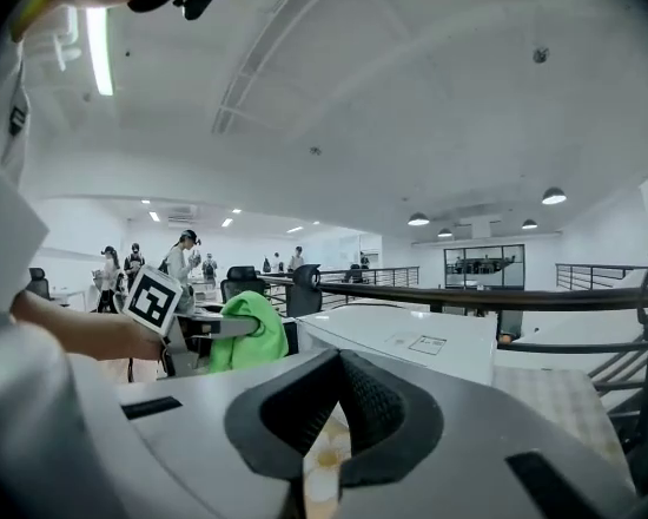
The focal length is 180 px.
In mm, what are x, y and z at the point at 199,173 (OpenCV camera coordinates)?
(-2171, -1478, 2632)

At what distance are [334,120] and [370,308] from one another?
3.373 metres

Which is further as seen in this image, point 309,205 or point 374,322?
point 309,205

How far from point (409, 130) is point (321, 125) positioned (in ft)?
5.412

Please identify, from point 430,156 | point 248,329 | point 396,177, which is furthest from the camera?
point 396,177

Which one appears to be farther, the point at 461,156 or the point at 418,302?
the point at 461,156

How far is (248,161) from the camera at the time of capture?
3021mm

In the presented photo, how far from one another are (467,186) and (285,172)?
491.3 cm

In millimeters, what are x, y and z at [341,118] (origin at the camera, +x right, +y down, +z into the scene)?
(255, -2454, 2641)

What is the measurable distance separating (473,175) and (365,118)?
10.742 ft

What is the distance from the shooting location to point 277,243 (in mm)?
7956

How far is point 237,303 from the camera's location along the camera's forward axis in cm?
27.3

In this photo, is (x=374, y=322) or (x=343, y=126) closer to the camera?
(x=374, y=322)

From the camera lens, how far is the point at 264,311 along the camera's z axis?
0.283 m

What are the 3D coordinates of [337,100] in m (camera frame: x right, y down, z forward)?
(0.167, -2.517, 2.293)

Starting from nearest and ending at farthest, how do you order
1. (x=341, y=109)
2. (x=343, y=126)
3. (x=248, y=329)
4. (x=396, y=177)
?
(x=248, y=329), (x=341, y=109), (x=343, y=126), (x=396, y=177)

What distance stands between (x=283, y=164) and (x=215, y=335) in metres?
3.814

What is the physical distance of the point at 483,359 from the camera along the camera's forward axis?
17.8 cm

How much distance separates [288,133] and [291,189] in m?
1.131

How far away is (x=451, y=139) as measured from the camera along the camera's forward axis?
8.725 feet

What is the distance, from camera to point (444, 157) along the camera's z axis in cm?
319.1

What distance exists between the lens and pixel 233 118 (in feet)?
7.765

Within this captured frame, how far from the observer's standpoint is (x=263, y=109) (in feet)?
7.905
